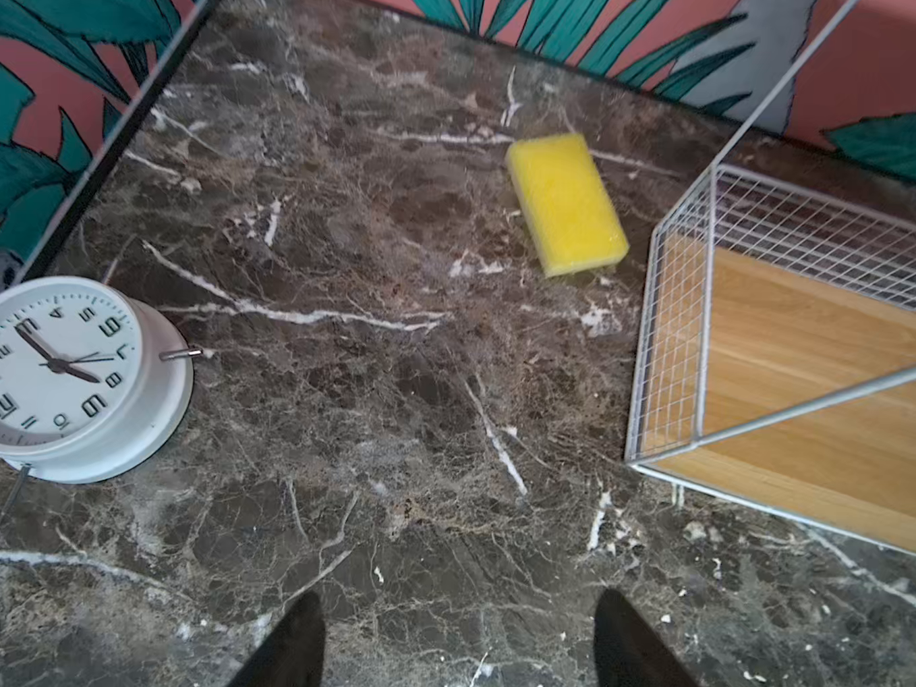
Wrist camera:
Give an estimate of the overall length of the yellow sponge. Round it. 12 cm
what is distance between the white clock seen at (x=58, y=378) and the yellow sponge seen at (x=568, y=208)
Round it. 36 cm
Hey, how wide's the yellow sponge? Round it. 7 cm
